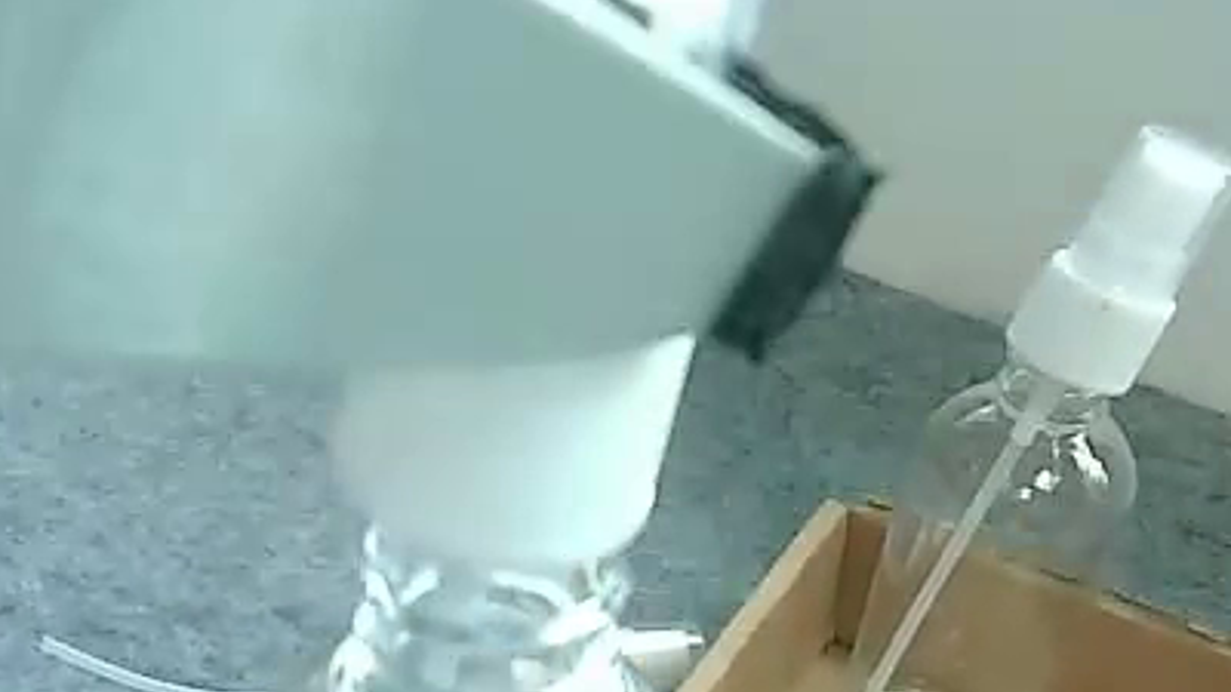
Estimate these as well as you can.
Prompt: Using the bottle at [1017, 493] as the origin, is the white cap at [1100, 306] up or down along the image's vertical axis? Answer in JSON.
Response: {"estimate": "up"}

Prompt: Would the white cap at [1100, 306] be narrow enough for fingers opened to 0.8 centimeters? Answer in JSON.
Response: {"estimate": false}

